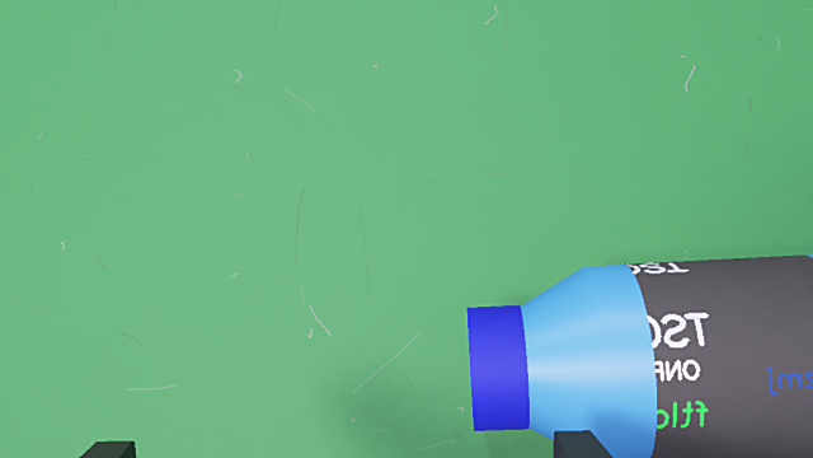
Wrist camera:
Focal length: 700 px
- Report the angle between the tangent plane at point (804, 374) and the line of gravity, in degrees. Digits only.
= 80
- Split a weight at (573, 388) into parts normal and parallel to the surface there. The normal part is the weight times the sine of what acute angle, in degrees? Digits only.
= 57
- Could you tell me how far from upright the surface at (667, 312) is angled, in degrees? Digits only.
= 65
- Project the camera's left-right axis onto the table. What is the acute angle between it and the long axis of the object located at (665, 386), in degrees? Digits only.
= 2
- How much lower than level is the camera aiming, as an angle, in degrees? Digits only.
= 77
